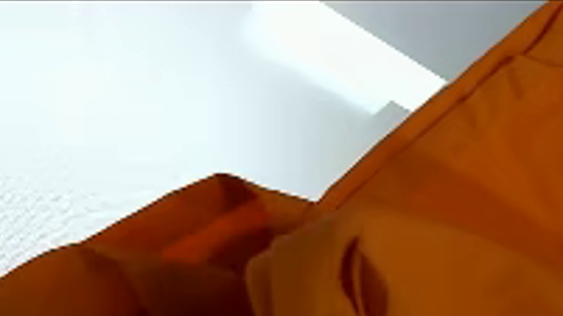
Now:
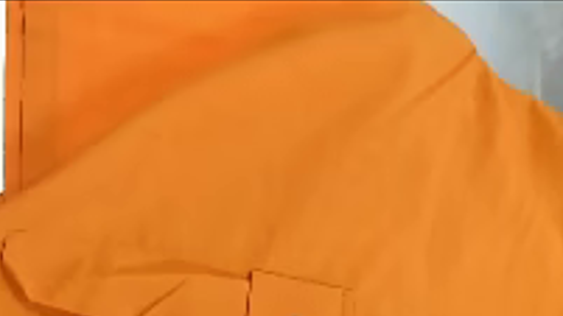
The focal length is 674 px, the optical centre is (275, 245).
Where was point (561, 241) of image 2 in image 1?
out of view
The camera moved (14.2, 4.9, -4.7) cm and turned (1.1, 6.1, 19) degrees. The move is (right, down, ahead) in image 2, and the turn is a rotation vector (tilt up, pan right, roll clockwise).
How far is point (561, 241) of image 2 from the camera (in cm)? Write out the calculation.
Same point in image 1: out of view, so can't triangulate
Depth by eye ≈ 44.6 cm
